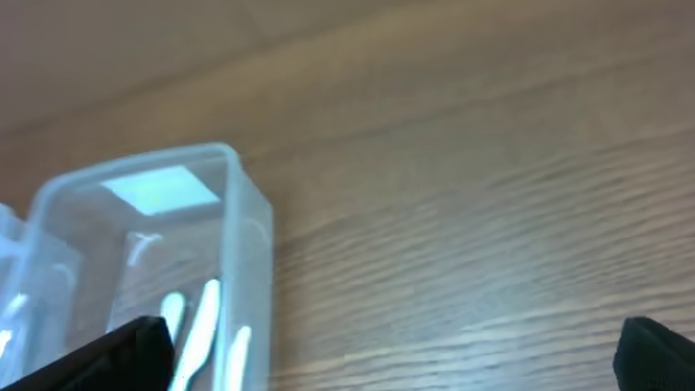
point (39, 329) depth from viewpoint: 42cm
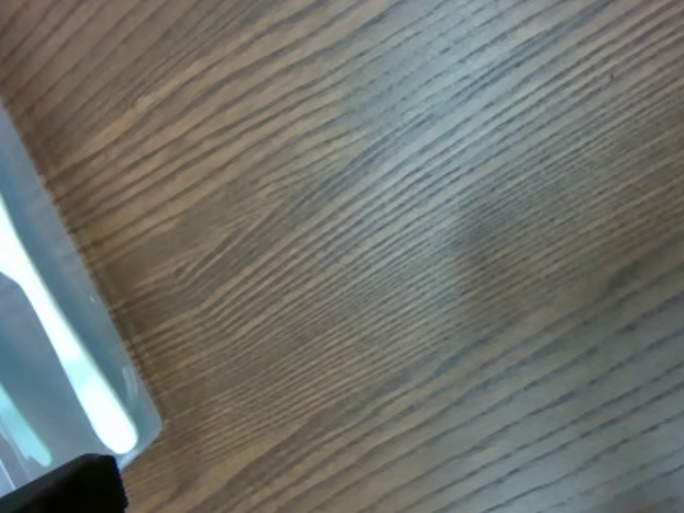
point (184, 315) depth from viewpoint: 29cm
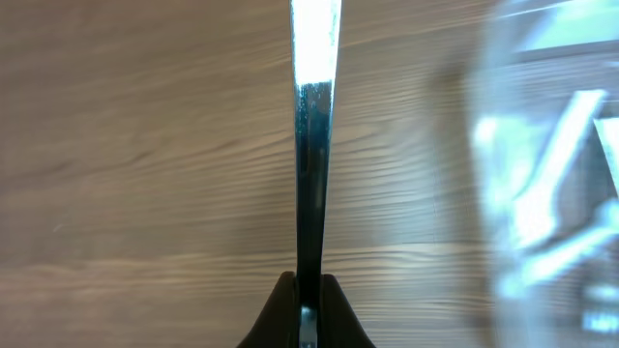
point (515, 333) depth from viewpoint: 28cm
